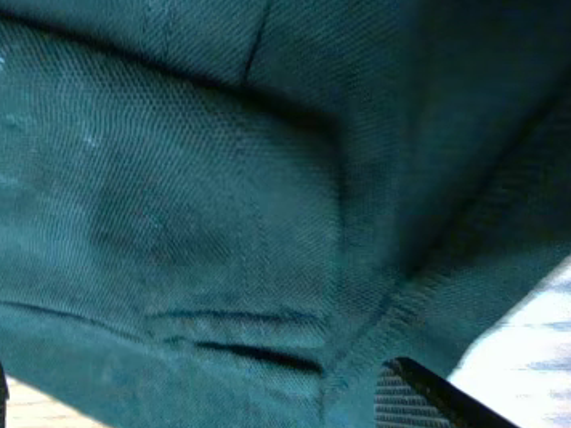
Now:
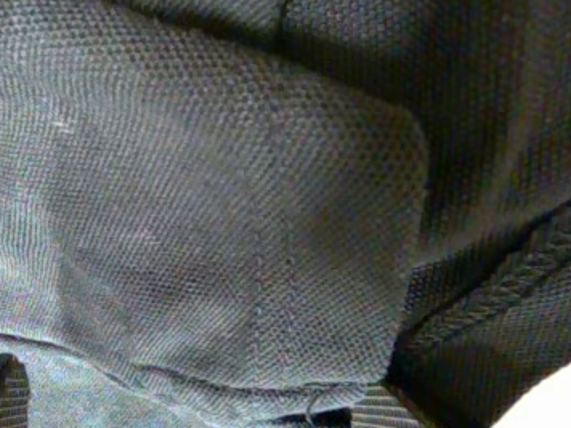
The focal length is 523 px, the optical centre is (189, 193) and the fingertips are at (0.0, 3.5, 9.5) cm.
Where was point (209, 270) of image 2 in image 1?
[202, 240]
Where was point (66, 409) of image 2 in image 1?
[78, 370]
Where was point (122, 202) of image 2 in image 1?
[135, 196]
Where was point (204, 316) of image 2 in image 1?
[203, 273]
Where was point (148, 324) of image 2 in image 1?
[160, 283]
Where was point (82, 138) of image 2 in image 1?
[105, 150]
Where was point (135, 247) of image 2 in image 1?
[144, 230]
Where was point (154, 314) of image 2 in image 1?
[164, 276]
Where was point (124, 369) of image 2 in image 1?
[137, 321]
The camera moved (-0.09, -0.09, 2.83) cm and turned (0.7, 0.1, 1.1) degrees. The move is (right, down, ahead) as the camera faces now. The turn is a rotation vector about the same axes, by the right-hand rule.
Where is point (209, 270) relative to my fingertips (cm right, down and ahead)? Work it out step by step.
In image 1: (202, 240)
Lens distortion: small
Corrected for the turn = (202, 240) rotated by (-0.7, -0.1, -1.1) degrees = (202, 246)
Disparity in y = 246 - 270 = -24 px
Pixels from centre = 246 - 193 = 53 px
Depth = (focal length * move down - pixels from centre * move ahead) / disparity = (523 * (-0.09) - 53 * 2.83) / (-24) = (-47.07 - 149.99) / (-24) = -197.06 / (-24) = 8.2 cm
Right of the camera = (x - centre x) * depth / focal length = (209 - 189) * 8.2 / 523 = 0.3 cm
Down from the camera = (y - centre y) * depth / focal length = (270 - 193) * 8.2 / 523 = 1.2 cm
Offset = (right, down, depth) - fingertips = (0.3, 1.2, 8.2) - (0.0, 3.5, 9.5) = (0.3, -2.3, -1.3) cm
Between the fingers? no
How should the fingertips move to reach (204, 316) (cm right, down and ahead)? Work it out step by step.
In image 1: (203, 273)
Lens distortion: small
Corrected for the turn = (203, 273) rotated by (-0.7, -0.1, -1.1) degrees = (204, 279)
Disparity in y = 279 - 316 = -37 px
Pixels from centre = 279 - 193 = 86 px
Depth = (focal length * move down - pixels from centre * move ahead) / disparity = (523 * (-0.09) - 86 * 2.83) / (-37) = (-47.07 - 243.38) / (-37) = -290.45 / (-37) = 7.8 cm
Right of the camera = (x - centre x) * depth / focal length = (204 - 189) * 7.8 / 523 = 0.2 cm
Down from the camera = (y - centre y) * depth / focal length = (316 - 193) * 7.8 / 523 = 1.8 cm
Offset = (right, down, depth) - fingertips = (0.2, 1.8, 7.8) - (0.0, 3.5, 9.5) = (0.2, -1.7, -1.7) cm
Between the fingers? no
